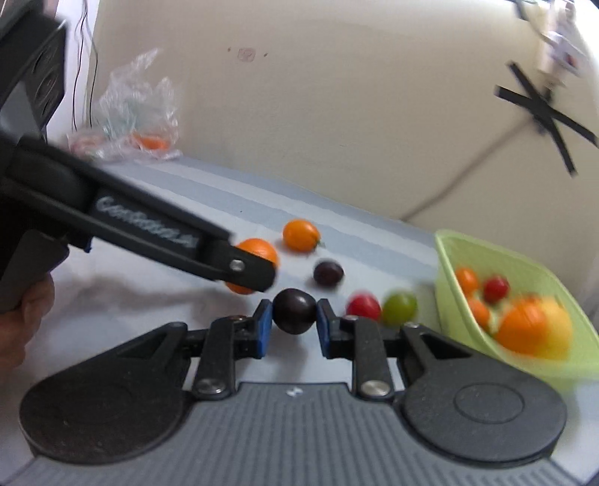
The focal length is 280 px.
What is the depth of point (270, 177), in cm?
44.1
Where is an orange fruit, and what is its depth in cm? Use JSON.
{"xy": [300, 235], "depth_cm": 25.7}
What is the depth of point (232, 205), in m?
0.330
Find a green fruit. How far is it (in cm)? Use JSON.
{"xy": [400, 307], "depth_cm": 17.5}
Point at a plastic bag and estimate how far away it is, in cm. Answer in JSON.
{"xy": [136, 123], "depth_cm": 44.5}
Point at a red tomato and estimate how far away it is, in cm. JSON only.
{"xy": [365, 304], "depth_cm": 17.3}
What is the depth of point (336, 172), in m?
0.410
